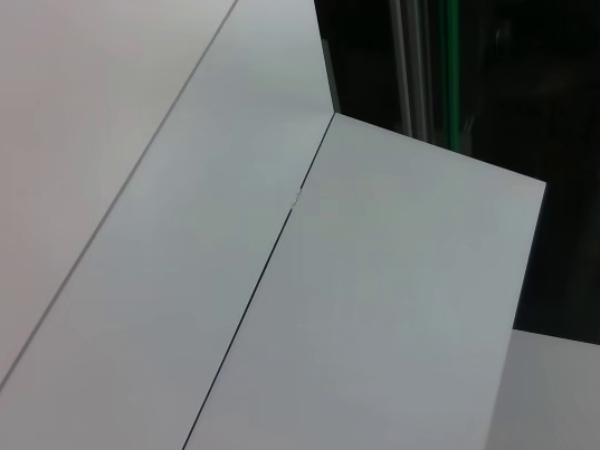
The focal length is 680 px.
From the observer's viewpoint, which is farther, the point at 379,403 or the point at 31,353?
the point at 379,403

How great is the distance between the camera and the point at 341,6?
7.325ft

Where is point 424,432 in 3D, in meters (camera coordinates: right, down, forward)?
(0.159, 0.267, 0.870)

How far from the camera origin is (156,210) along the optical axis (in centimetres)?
69.1

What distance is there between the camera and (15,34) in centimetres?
49.6

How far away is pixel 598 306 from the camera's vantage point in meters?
3.219

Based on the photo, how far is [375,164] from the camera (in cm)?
105.1

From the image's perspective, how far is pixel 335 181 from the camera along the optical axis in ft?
3.386

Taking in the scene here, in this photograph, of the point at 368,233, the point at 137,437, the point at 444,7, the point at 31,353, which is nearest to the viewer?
the point at 31,353

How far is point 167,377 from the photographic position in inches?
30.68

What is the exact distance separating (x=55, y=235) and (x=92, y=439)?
227 mm

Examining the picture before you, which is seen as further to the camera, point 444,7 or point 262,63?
point 444,7

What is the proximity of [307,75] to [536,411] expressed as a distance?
993mm

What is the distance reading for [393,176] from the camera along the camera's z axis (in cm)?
104.3

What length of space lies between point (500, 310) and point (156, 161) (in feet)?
1.759

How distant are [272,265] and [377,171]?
22.7 cm

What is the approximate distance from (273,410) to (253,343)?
9.2 centimetres

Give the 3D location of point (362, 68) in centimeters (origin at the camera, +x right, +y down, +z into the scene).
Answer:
(21.3, -53.4, 233.1)

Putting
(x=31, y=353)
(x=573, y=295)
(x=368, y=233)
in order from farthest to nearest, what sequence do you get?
(x=573, y=295), (x=368, y=233), (x=31, y=353)

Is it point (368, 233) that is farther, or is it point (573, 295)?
point (573, 295)

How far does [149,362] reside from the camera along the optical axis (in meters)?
0.739

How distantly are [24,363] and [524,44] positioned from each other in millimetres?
2411

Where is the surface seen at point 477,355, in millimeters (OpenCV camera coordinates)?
(241, 178, 920)
